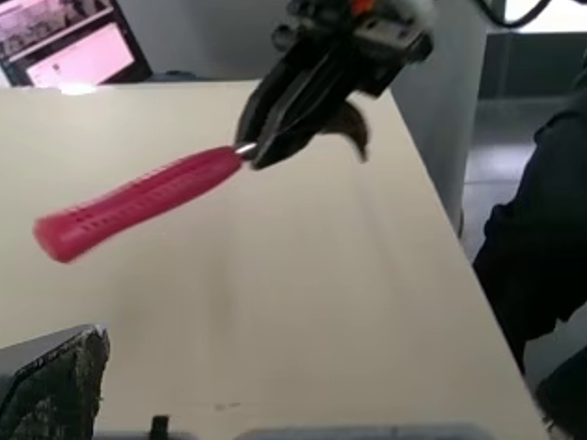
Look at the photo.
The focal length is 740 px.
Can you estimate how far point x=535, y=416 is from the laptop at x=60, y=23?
35.2 in
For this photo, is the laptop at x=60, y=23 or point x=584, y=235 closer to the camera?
Point x=584, y=235
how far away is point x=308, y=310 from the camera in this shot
16.5 in
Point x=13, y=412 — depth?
2.8 in
